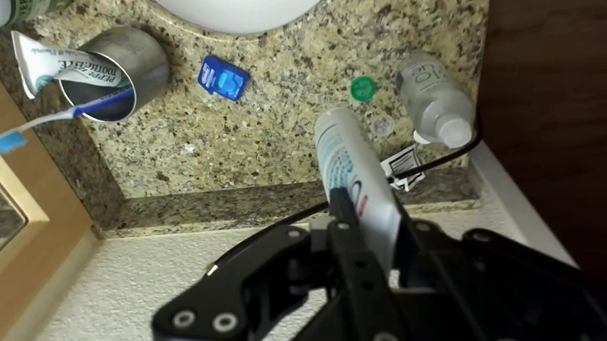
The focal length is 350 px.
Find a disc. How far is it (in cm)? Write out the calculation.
Location: (363, 89)
Edge pixels: (363, 76), (363, 102)
Apparent size = 102 - 76 = 26 px
Actual size ≈ 3.2 cm
Depth = focal length · actual size / apparent size = 350 · 3.2 / 26 = 43.1 cm
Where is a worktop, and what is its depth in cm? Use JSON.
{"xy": [265, 141], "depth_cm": 51.6}
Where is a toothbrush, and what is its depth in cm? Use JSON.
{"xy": [85, 108], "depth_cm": 37.6}
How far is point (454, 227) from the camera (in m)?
0.43
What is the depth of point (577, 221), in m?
1.61
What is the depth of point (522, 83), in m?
1.30
